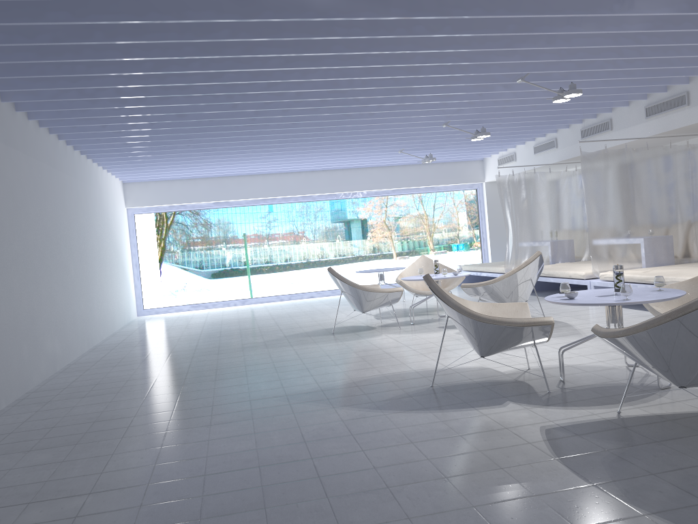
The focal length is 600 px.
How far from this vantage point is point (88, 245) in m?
7.79

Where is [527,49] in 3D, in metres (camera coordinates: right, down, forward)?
(1.56, -1.85, 5.28)

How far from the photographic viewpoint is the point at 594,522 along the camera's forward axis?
204cm

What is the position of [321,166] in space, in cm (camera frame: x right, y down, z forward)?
(-52, -178, 1129)

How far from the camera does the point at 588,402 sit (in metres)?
3.40

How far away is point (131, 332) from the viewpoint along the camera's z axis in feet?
28.6

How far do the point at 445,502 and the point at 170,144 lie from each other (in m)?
6.52

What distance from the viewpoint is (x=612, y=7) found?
427 centimetres

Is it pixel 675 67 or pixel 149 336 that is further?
pixel 149 336

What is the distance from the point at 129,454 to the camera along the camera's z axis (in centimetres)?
320

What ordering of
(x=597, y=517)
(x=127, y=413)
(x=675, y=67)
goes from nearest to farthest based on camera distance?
(x=597, y=517), (x=127, y=413), (x=675, y=67)

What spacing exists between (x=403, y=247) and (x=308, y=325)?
6.48 metres

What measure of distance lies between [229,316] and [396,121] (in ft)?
13.8

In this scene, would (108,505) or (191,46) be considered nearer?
(108,505)

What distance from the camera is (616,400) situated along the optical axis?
3390mm

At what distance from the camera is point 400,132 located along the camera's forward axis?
8.33m

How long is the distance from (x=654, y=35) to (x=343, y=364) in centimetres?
383

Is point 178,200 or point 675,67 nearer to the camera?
point 675,67

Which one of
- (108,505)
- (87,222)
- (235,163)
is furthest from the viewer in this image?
(235,163)

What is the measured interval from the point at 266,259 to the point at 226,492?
1082cm

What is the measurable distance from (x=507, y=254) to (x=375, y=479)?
7394 millimetres

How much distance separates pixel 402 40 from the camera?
4701mm

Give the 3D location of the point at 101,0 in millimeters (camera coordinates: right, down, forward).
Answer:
(-1476, -1562, 3612)
